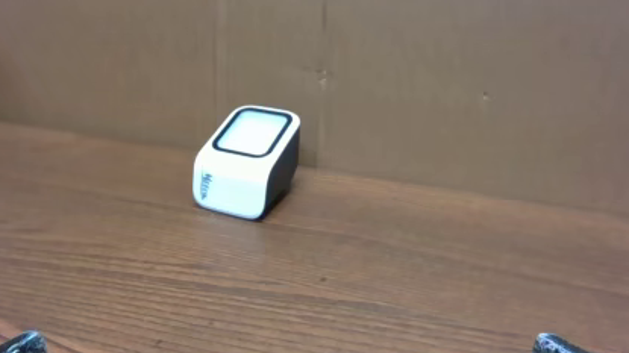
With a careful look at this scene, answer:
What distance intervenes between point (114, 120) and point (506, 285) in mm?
587

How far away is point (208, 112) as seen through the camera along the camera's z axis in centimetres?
68.4

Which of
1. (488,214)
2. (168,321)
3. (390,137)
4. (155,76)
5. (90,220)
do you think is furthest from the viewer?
(155,76)

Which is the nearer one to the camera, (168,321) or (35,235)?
(168,321)

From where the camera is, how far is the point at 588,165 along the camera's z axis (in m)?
0.571

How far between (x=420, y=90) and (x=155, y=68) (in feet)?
1.195

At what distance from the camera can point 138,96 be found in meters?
0.706

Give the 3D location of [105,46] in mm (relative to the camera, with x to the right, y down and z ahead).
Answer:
(-302, -188, 692)

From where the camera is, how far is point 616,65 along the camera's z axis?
528 mm

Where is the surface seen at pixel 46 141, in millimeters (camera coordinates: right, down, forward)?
(-399, -52, 706)

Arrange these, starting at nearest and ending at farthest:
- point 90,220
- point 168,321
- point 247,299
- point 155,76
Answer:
point 168,321, point 247,299, point 90,220, point 155,76

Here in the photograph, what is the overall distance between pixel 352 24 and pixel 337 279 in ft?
1.016

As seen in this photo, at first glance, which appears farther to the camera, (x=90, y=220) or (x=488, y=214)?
(x=488, y=214)

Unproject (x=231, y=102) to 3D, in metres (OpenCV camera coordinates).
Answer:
(-0.115, -0.101, 0.668)

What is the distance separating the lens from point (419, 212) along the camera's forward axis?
56.3 centimetres

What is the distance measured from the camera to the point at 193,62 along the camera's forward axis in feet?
2.174

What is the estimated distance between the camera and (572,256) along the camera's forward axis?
492 mm

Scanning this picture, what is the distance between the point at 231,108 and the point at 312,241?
0.264 m

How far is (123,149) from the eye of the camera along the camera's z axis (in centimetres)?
69.5

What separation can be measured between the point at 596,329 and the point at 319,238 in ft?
0.808

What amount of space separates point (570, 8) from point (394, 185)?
0.267 meters

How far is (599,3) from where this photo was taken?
1.679 feet

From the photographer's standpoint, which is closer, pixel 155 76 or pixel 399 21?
pixel 399 21
